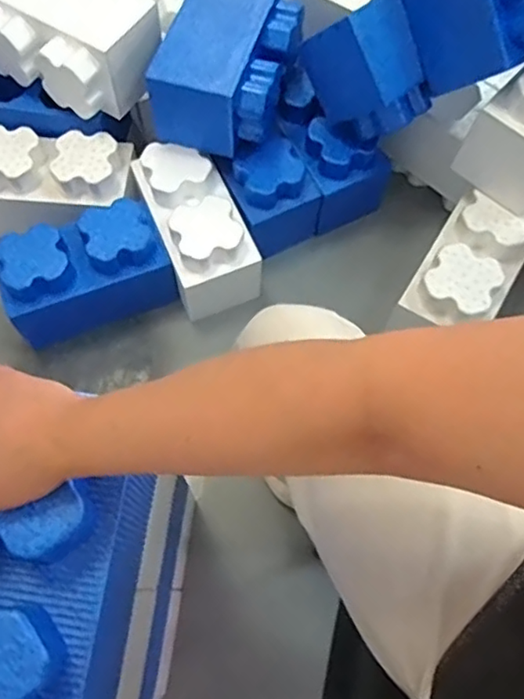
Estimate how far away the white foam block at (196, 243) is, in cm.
114.0
